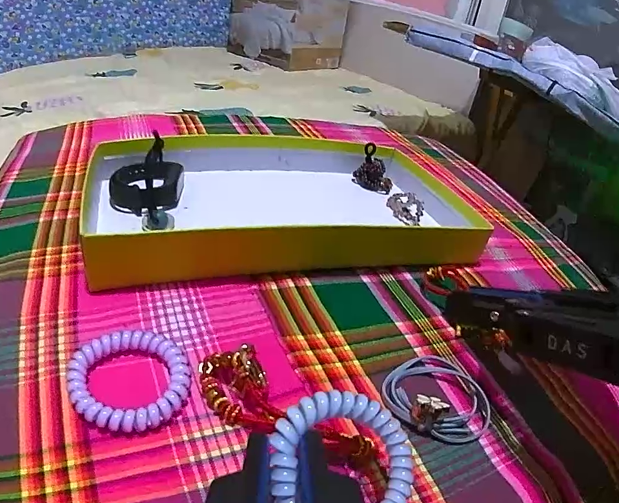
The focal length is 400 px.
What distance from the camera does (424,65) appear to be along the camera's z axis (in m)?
1.36

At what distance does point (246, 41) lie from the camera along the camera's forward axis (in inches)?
58.75

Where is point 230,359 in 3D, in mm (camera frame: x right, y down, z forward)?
(-33, 45, 158)

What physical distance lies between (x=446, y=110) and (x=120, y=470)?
143.3 centimetres

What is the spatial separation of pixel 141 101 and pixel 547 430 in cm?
89.9

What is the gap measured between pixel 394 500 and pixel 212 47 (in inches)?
69.82

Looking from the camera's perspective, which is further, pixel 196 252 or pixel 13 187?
pixel 13 187

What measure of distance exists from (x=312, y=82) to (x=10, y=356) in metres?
1.30

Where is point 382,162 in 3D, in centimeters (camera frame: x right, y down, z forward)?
(6.9, -8.7, 36.9)

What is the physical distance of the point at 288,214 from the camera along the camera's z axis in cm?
29.0

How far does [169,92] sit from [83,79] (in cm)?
33.7

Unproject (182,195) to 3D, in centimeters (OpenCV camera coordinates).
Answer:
(-9.2, -4.3, 28.2)

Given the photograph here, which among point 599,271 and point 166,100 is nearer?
point 599,271

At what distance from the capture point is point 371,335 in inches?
8.04

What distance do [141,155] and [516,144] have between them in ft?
3.82

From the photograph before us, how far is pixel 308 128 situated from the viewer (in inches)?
19.27

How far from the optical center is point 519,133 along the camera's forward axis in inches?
42.65

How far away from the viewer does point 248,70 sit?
128.9 centimetres

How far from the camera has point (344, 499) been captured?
77mm

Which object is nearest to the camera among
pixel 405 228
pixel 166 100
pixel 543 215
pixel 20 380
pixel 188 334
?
pixel 20 380

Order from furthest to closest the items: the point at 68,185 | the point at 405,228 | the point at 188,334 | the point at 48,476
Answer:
1. the point at 68,185
2. the point at 405,228
3. the point at 188,334
4. the point at 48,476

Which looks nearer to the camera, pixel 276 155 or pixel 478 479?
pixel 478 479

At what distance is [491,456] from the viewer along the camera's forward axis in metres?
0.15
